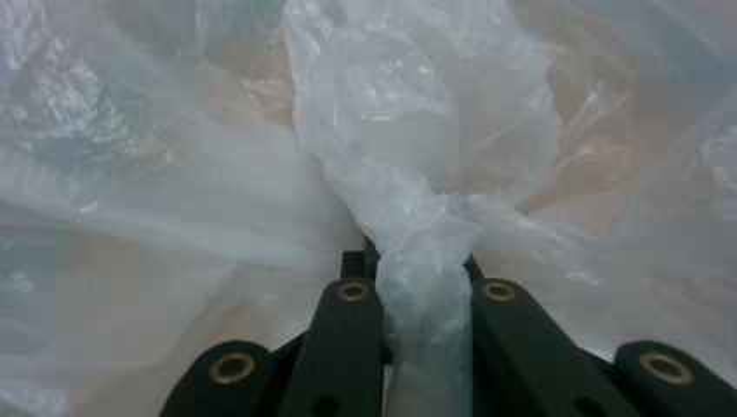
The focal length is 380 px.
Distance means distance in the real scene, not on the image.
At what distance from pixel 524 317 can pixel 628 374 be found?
0.017 meters

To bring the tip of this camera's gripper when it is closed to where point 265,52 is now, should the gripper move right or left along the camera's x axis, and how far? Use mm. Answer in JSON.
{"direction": "left", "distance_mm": 59}

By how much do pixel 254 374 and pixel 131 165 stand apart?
0.148 metres

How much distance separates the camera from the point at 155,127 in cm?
17.1

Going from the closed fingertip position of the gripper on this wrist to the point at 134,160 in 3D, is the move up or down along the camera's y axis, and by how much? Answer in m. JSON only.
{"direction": "up", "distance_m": 0.028}

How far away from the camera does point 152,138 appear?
6.69 inches

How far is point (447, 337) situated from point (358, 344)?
22 mm

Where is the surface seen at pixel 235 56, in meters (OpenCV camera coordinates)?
(-0.065, -0.074, 0.185)

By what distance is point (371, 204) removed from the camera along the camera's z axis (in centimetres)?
10.6

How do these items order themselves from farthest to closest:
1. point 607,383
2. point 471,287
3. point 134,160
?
point 134,160
point 471,287
point 607,383

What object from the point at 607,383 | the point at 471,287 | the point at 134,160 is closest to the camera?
the point at 607,383

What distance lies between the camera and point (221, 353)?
0.061m

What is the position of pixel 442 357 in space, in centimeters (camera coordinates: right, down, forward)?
(1.4, 2.9, 7.3)

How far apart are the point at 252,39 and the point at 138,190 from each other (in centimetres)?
8.9

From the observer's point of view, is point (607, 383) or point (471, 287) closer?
point (607, 383)

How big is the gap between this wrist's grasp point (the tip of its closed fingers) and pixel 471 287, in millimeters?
38

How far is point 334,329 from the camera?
65mm

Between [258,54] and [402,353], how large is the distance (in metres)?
0.162

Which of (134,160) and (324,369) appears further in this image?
(134,160)

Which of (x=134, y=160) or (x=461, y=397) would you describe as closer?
(x=461, y=397)

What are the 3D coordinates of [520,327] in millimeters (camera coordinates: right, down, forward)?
(26, 20, 64)

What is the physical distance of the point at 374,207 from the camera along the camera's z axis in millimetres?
105

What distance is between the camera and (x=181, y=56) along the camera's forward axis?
184 mm

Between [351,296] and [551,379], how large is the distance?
0.126 ft

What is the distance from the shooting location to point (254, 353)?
0.060 meters

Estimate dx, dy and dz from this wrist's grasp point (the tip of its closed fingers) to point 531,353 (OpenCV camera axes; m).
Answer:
(0.016, 0.016, -0.055)

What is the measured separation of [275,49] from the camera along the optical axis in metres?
0.182
